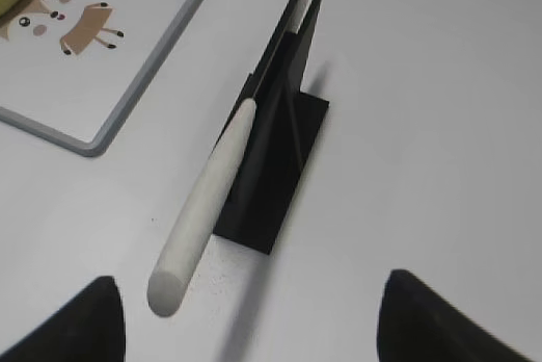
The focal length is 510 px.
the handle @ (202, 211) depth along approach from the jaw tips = 13 centimeters.
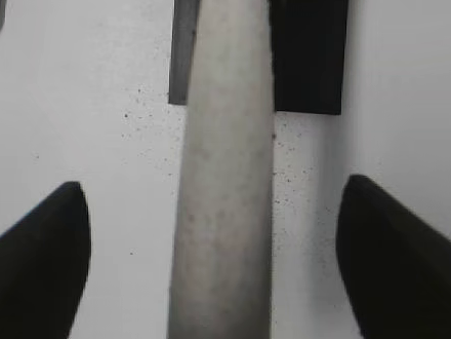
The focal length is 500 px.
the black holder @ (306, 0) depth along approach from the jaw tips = 12 centimeters.
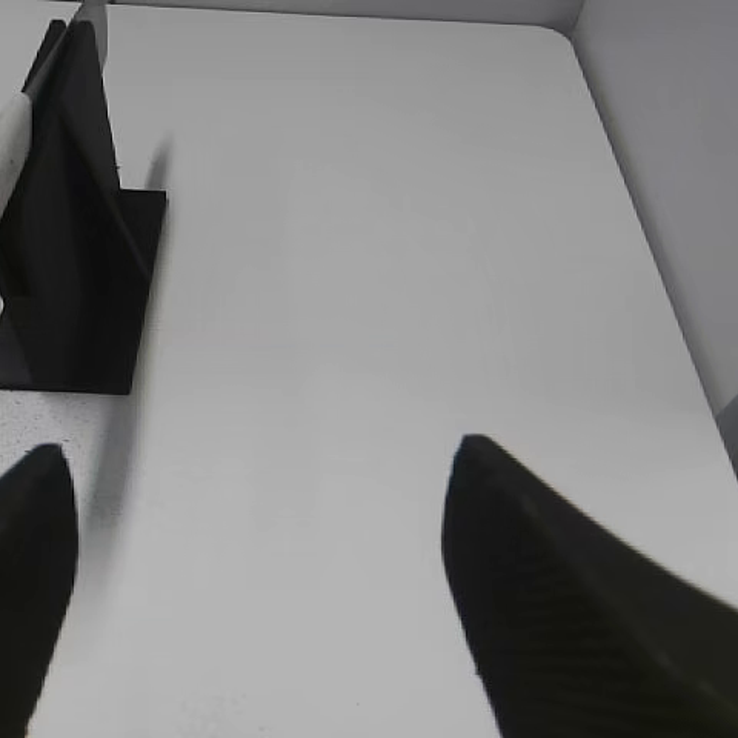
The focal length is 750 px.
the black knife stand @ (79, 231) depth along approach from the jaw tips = 28 centimeters.
